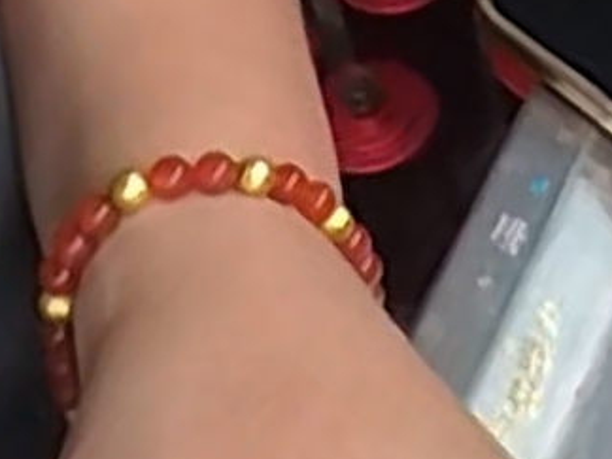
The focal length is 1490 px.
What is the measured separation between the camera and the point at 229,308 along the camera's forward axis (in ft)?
0.63

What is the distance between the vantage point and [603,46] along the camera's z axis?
0.33m

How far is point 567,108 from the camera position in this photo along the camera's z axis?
34.7cm

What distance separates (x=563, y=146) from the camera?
1.143ft

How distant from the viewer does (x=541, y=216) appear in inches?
13.12

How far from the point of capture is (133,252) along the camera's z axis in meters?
0.21

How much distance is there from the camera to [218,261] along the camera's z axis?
20.3 centimetres
